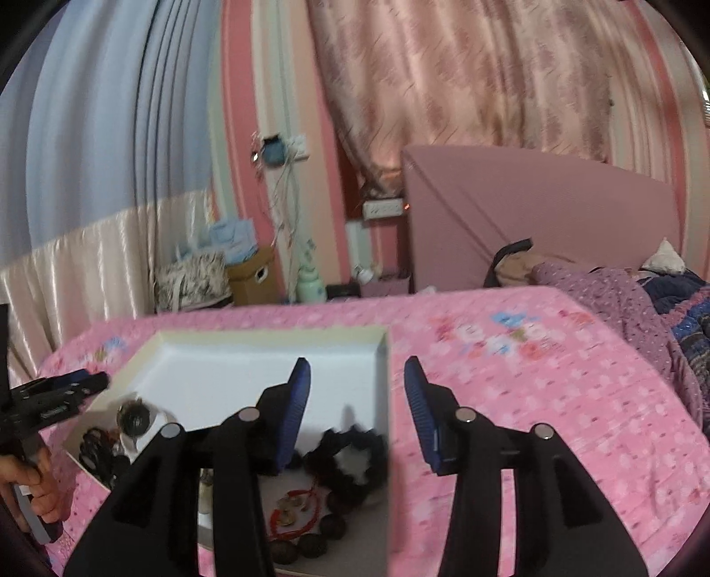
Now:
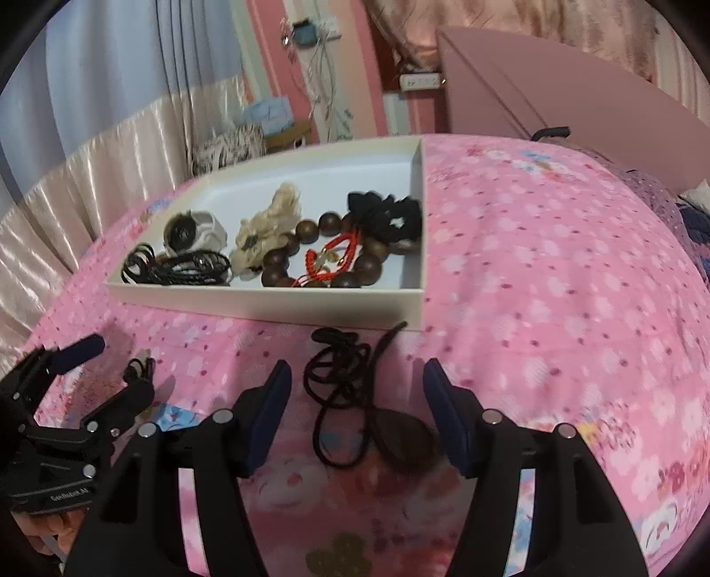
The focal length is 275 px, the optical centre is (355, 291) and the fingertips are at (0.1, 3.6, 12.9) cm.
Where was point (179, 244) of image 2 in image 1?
[132, 431]
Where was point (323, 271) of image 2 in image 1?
[289, 527]
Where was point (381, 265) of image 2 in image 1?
[346, 523]
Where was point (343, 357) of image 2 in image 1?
out of view
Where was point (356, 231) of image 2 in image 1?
[319, 484]
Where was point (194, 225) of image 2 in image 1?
[147, 413]
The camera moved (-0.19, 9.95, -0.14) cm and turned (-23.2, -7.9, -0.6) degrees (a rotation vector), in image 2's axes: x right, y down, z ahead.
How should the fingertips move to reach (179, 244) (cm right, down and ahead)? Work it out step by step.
In image 1: (132, 431)
Lens distortion: too large to triangulate
Estimated depth ≈ 24.7 cm
Right of the camera ≈ -18.9 cm
Down from the camera ≈ -5.0 cm
From the fingertips = (right, down, depth) - fingertips = (-18.9, -5.0, 24.7) - (0.1, 3.6, 12.9) = (-19.0, -8.6, 11.8) cm
Between the fingers? no
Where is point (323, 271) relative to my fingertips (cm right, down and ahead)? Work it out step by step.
In image 1: (289, 527)
Lens distortion: too large to triangulate
Estimated depth ≈ 18.0 cm
Right of the camera = (x - centre x) · depth / focal length = (323 - 355) · 18.0 / 275 = -2.1 cm
Down from the camera = (y - centre y) · depth / focal length = (271 - 291) · 18.0 / 275 = -1.3 cm
From the fingertips = (right, down, depth) - fingertips = (-2.1, -1.3, 18.0) - (0.1, 3.6, 12.9) = (-2.2, -4.9, 5.1) cm
Between the fingers? no
